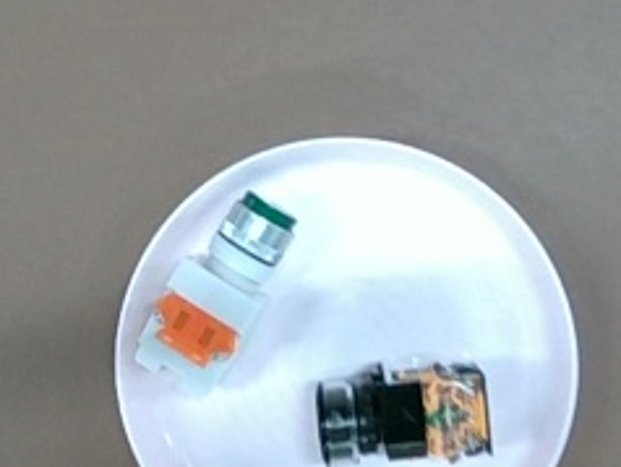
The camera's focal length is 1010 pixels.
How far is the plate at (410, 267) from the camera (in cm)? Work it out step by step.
Actual size: about 18.5 cm
Edges: (116, 366), (577, 366)
Size in pixels = 577 - 116 = 461 px
Depth = focal length * actual size / size in pixels = 1010 * 18.5 / 461 = 40.5 cm
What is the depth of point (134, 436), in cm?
41.5
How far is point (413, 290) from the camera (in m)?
0.410
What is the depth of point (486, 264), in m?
0.404
